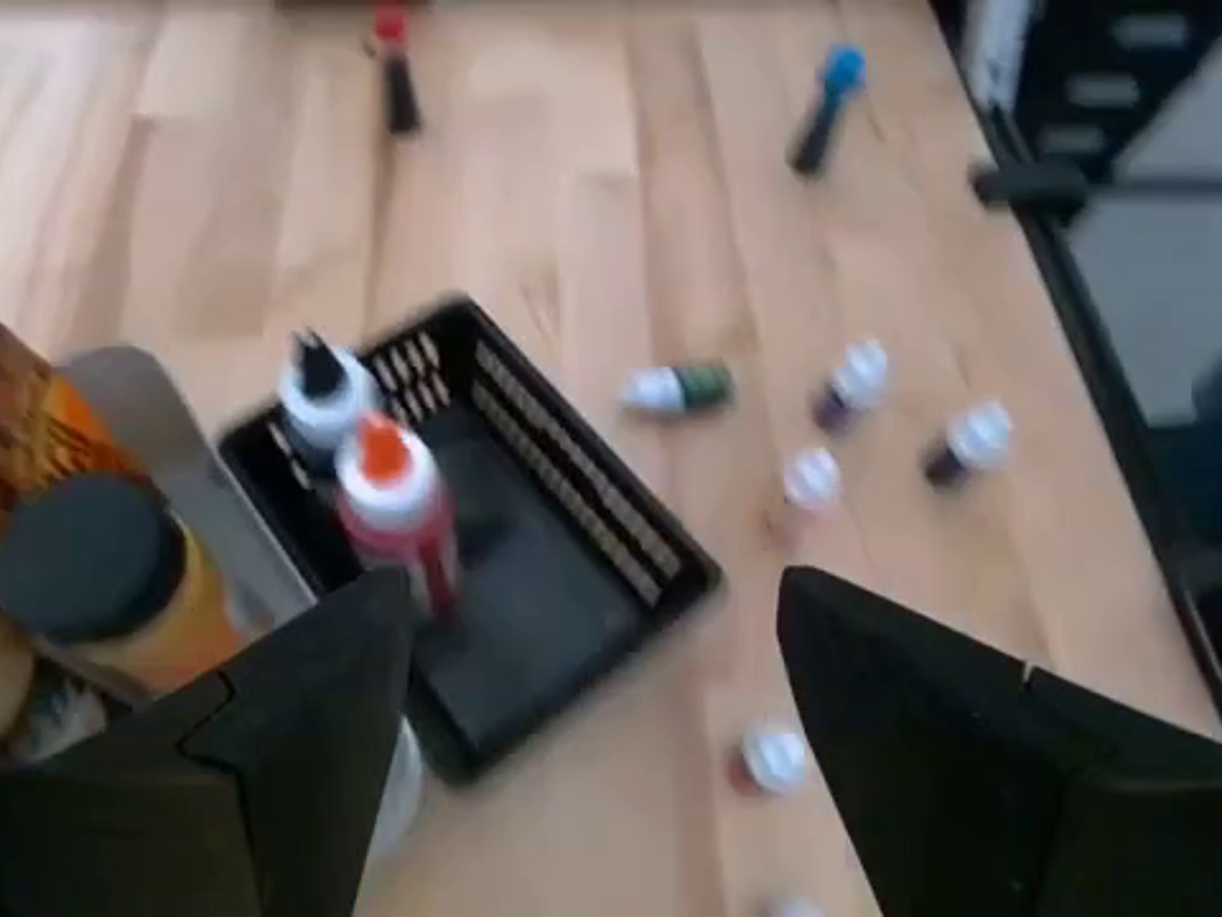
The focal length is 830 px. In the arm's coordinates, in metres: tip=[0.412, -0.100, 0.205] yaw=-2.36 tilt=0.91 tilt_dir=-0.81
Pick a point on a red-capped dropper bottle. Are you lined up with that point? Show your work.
Red-capped dropper bottle: at (390, 497)
Spot straight below the gripper: (546, 841)
Gap right in the image ≈ -0.046 m
Gap up in the image ≈ 0.077 m
Image right, in the arm's axes = (cos(yaw), sin(yaw)) = (cos(-2.36), sin(-2.36)) = (-0.710, -0.704)
Image up, in the arm's axes = (-sin(yaw), cos(yaw)) = (0.704, -0.710)
Move = gap right * image right + gap up * image up = -0.046 * (-0.710, -0.704) + 0.077 * (0.704, -0.710) = (0.087, -0.022) m
New position = tip + move = (0.412, -0.100) + (0.087, -0.022) = (0.499, -0.122) m
Distance to move = sqrt(0.087^2 + (-0.022)^2) = 0.090 m
Lined up (within 0.02 m)? 0.090 >= 0.02, so no
